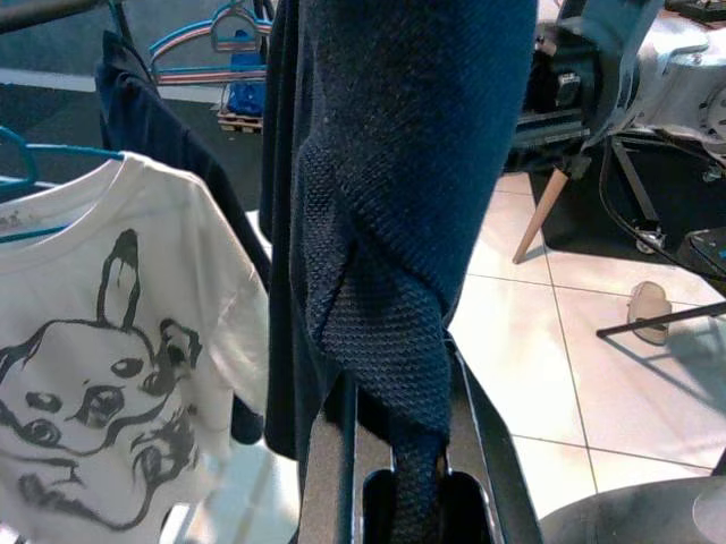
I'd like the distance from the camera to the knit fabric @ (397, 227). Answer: ~6.9cm
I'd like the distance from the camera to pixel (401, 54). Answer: ~6.7cm
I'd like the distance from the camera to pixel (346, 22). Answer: ~7.3cm
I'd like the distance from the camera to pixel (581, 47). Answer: ~20.8cm
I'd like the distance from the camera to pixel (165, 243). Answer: ~40.1cm
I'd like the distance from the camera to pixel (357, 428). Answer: ~7.0cm
